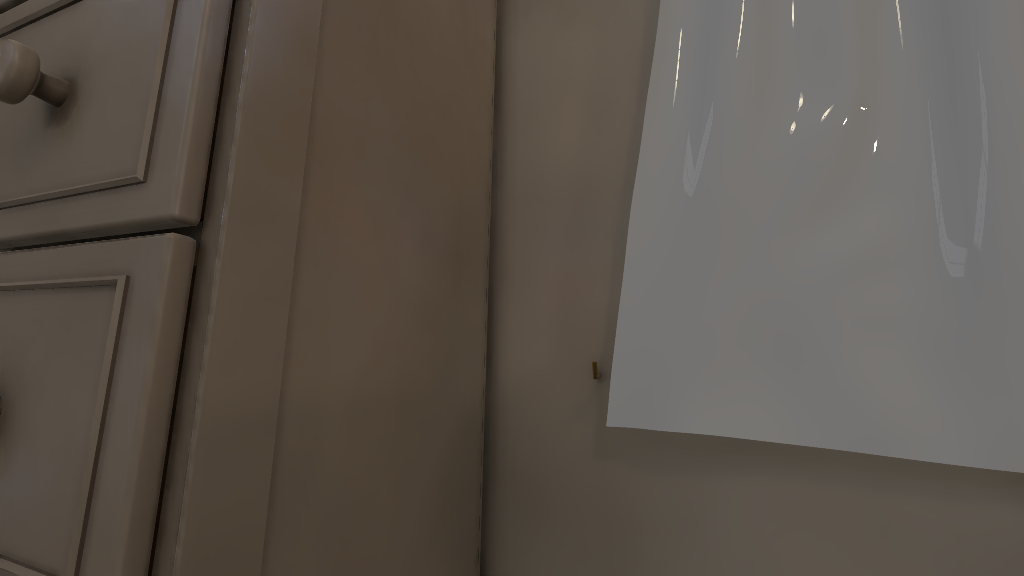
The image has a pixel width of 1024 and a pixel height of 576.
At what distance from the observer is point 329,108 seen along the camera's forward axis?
0.308 meters

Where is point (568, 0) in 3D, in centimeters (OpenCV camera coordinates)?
(9.7, -49.2, 66.0)

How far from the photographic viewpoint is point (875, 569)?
0.427 m

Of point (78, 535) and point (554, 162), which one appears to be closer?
point (78, 535)

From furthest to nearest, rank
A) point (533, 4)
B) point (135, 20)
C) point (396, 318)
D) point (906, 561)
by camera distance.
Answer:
point (533, 4), point (906, 561), point (396, 318), point (135, 20)

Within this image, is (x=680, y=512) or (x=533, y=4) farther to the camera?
(x=533, y=4)

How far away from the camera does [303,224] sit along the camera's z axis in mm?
281

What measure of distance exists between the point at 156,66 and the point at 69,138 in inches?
3.73

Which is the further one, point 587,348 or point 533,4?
point 533,4

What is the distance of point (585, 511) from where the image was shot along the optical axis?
53.1 cm

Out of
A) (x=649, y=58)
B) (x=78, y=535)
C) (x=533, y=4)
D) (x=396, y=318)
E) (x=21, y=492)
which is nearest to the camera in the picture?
(x=78, y=535)

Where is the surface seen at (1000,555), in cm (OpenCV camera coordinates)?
(50.3, 27.5, 39.7)

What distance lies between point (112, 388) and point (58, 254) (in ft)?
0.362

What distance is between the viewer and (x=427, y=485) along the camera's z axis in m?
0.428

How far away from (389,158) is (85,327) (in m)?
0.251

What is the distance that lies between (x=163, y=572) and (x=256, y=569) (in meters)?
0.050

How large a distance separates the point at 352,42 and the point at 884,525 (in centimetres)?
73.7

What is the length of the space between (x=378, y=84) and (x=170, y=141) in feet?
0.637

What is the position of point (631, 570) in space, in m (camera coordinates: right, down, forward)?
(0.156, 0.368, 0.503)

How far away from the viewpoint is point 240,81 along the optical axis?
24.0 cm

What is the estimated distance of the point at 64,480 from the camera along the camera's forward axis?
0.683ft

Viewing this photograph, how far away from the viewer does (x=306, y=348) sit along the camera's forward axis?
0.280 metres

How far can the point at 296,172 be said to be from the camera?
272mm
